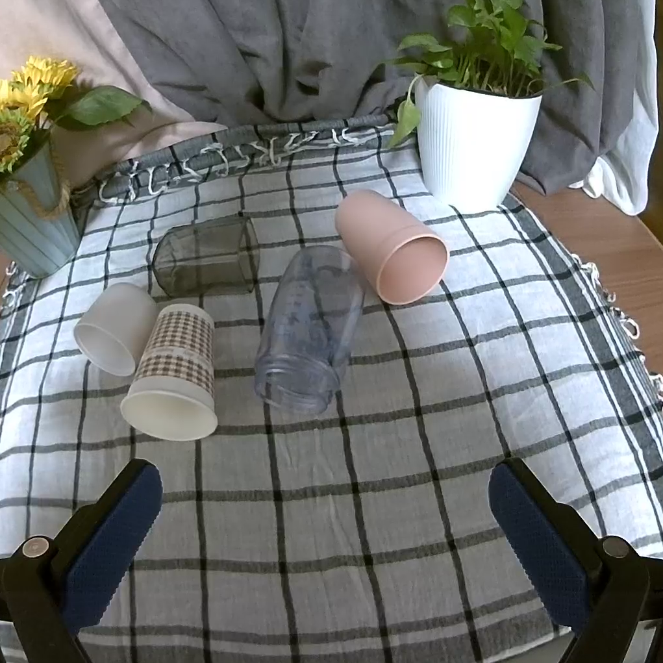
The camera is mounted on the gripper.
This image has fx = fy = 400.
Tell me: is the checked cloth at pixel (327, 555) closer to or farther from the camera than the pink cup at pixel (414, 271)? closer
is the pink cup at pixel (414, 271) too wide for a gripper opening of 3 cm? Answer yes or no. yes
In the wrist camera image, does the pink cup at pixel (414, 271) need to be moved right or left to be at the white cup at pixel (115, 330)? left
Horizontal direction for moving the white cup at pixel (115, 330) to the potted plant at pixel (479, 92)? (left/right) right
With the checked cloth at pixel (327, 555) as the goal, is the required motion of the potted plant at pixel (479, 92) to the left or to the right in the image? left
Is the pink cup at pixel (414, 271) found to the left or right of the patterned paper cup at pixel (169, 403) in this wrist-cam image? right
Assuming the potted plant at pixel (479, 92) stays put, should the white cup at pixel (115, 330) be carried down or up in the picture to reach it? up
